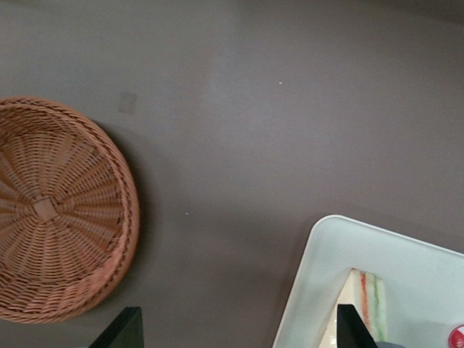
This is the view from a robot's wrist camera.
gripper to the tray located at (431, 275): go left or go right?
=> right
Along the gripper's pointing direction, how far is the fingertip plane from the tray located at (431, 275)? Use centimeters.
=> 27 cm
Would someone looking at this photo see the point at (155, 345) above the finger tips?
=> no
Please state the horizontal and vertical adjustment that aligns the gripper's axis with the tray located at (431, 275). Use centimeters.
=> 25 cm right and 11 cm down
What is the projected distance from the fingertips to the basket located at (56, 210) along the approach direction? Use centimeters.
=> 30 cm
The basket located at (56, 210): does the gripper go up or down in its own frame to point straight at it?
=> down
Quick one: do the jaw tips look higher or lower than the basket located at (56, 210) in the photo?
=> lower
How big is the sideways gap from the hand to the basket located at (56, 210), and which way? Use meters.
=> 0.27 m left
